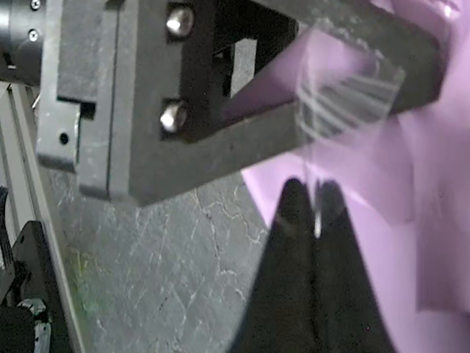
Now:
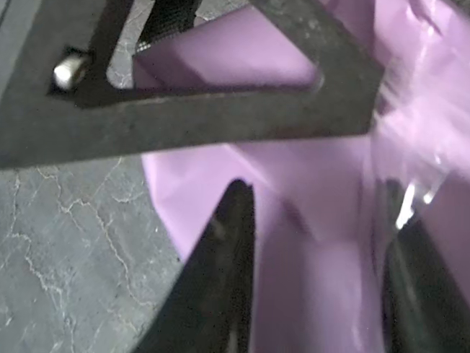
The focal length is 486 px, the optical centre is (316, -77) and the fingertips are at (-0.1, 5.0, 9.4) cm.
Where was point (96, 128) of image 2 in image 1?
[205, 155]
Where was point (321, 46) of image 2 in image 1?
[366, 36]
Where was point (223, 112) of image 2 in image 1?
[301, 117]
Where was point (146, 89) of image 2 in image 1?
[237, 115]
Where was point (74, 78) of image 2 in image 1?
[177, 121]
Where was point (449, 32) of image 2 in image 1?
[463, 4]
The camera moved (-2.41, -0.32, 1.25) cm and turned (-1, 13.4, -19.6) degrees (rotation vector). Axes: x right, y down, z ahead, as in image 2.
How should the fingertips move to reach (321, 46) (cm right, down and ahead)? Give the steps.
In image 1: (366, 36)
Lens distortion: small
With the camera's turn undone = (366, 36) rotated by (1, -13.4, 19.6) degrees = (214, 19)
Disparity in x = 214 - 321 = -107 px
Pixels from centre = 214 - 316 = -102 px
Depth = (focal length * move right - pixels from centre * move ahead) / disparity = (486 * (-2.41) - (-102) * 1.25) / (-107) = (-1171.26 - (-127.5)) / (-107) = -1043.76 / (-107) = 9.8 cm
Right of the camera ≈ 0.1 cm
Down from the camera ≈ 2.3 cm
Offset = (right, down, depth) - fingertips = (0.1, 2.3, 9.8) - (-0.1, 5.0, 9.4) = (0.2, -2.7, 0.4) cm
Between the fingers? no
